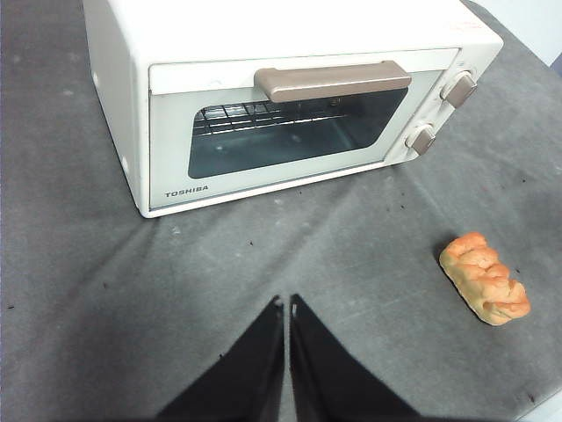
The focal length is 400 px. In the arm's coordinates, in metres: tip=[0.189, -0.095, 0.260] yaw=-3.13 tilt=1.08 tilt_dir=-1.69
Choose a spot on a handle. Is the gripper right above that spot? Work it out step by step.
Handle: pixel (319, 83)
Where the gripper would land: below the picture
Offset right in the picture ≈ 0.033 m
Offset up in the picture ≈ 0.197 m
Picture right, in the arm's axes = (cos(yaw), sin(yaw)) = (cos(-3.13), sin(-3.13)) = (-1.000, -0.012)
Picture up, in the arm's axes = (-sin(yaw), cos(yaw)) = (0.012, -1.000)
Move = offset right × picture right + offset up × picture up = 0.033 × (-1.000, -0.012) + 0.197 × (0.012, -1.000) = (-0.031, -0.197) m
Goal = tip + move = (0.189, -0.095) + (-0.031, -0.197) = (0.158, -0.292) m
Distance to move = √((-0.031)² + (-0.197)²) = 0.199 m
Lined up (within 0.02 m)? 0.199 ≥ 0.02, so no
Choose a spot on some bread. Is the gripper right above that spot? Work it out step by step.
Bread: pixel (496, 298)
Where the gripper would land: below the picture
Offset right in the picture ≈ 0.270 m
Offset up in the picture ≈ 0.135 m
Picture right, in the arm's axes = (cos(yaw), sin(yaw)) = (cos(-3.13), sin(-3.13)) = (-1.000, -0.012)
Picture up, in the arm's axes = (-sin(yaw), cos(yaw)) = (0.012, -1.000)
Move = offset right × picture right + offset up × picture up = 0.270 × (-1.000, -0.012) + 0.135 × (0.012, -1.000) = (-0.268, -0.138) m
Goal = tip + move = (0.189, -0.095) + (-0.268, -0.138) = (-0.079, -0.233) m
Distance to move = √((-0.268)² + (-0.138)²) = 0.301 m
Lined up (within 0.02 m)? 0.301 ≥ 0.02, so no
